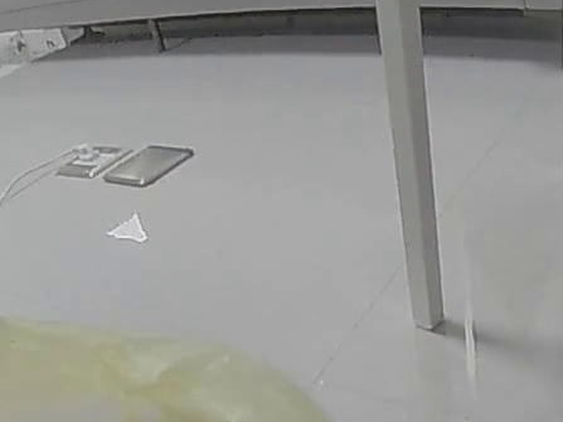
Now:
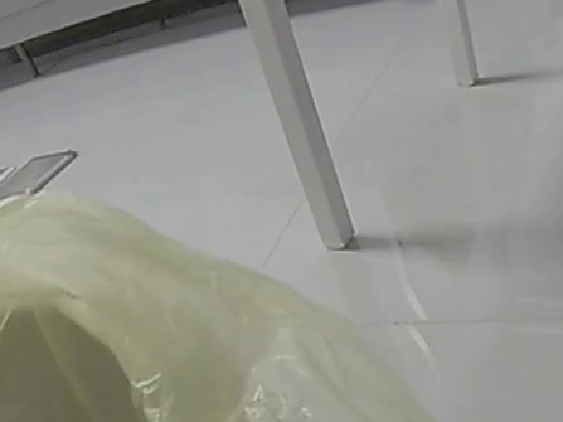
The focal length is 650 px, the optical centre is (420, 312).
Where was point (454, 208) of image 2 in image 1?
[536, 314]
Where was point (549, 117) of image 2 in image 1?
out of view
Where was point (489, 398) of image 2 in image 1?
out of view
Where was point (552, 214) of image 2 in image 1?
out of view
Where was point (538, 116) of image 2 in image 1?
out of view
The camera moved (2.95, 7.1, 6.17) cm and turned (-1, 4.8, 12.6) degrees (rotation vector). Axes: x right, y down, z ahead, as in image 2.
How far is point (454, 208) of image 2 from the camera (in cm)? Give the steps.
In image 1: (536, 314)
Lens distortion: small
With the camera's turn undone = (536, 314) rotated by (1, -4.8, -12.6) degrees = (477, 284)
Parallax in y = 284 - 208 = 76 px
Pixels from centre = 284 - 312 = -28 px
Depth = (focal length * move down - pixels from centre * move ahead) / parallax = (650 * 7.1 - (-28) * 6.17) / 76 = (4615 - (-172.76)) / 76 = 4787.76 / 76 = 63.0 cm
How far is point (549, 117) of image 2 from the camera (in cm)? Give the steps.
In image 1: out of view, so can't triangulate
Estimated depth ≈ 73.5 cm
